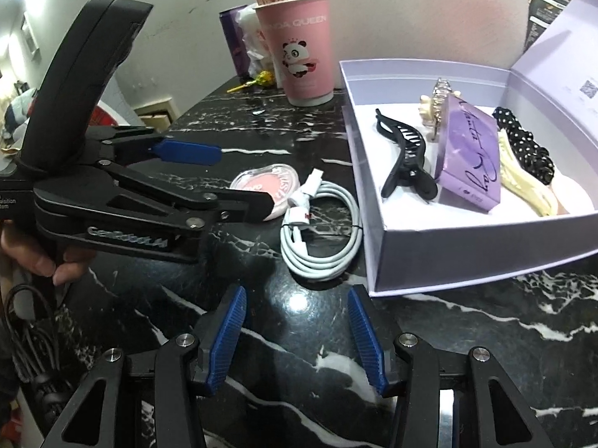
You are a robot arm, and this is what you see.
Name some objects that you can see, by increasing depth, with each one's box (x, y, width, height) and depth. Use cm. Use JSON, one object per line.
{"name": "purple small box", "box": [435, 94, 66, 117], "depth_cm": 14.0}
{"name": "white coiled cable", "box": [280, 170, 83, 111], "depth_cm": 14.6}
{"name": "black hair clip", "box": [376, 109, 62, 92], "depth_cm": 16.2}
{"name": "purple small box", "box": [219, 5, 31, 76], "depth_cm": 35.4}

